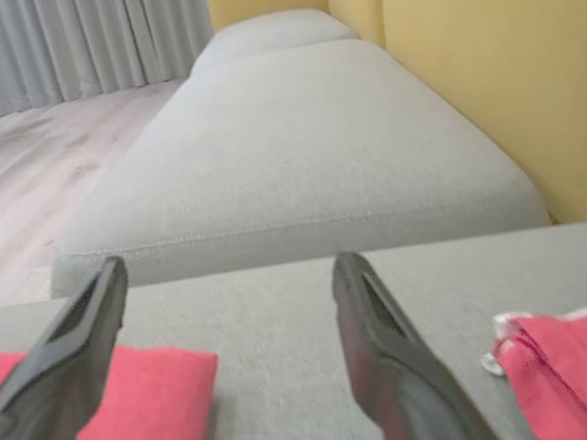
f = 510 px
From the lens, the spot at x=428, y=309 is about 30.9 cm away.
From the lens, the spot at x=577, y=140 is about 55.9 cm away.
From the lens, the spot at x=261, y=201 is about 55.6 cm away.
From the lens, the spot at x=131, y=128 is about 241.5 cm away.
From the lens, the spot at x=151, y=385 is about 22.0 cm away.
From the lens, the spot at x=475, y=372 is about 25.5 cm away.
